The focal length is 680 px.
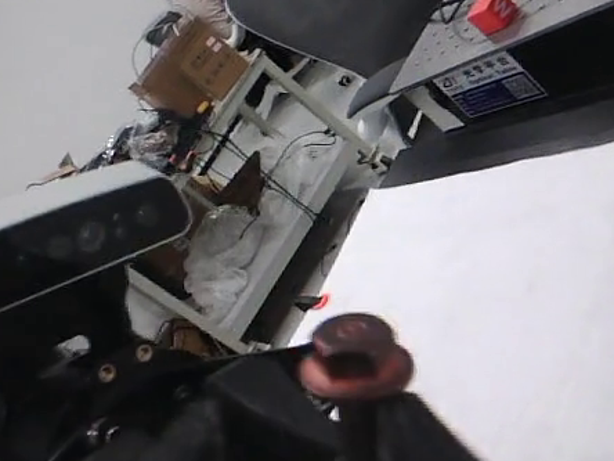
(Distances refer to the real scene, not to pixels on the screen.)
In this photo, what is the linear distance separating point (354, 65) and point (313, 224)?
33.63 inches

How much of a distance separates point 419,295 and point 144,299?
1.437 metres

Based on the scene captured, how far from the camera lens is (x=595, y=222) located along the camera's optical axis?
0.482 m

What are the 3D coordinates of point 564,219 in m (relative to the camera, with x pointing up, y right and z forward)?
(0.008, 0.191, 0.507)

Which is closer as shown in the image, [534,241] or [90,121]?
[534,241]

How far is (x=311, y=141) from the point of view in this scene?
239.5 centimetres

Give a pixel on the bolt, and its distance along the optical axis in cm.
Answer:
(353, 350), 10.0 cm

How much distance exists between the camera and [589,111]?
0.578 meters

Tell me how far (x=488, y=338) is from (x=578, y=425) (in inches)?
4.16

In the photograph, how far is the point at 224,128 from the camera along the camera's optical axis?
2.128 meters

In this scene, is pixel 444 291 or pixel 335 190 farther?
pixel 335 190

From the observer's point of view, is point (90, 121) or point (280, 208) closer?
point (280, 208)

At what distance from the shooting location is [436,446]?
85 mm

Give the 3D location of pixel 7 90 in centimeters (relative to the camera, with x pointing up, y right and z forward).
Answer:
(64.5, -138.5, 314.0)

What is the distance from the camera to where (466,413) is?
0.461 metres

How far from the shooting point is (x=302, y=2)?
132.9 cm

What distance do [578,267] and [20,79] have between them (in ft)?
10.422

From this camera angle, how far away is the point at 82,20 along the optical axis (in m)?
3.267
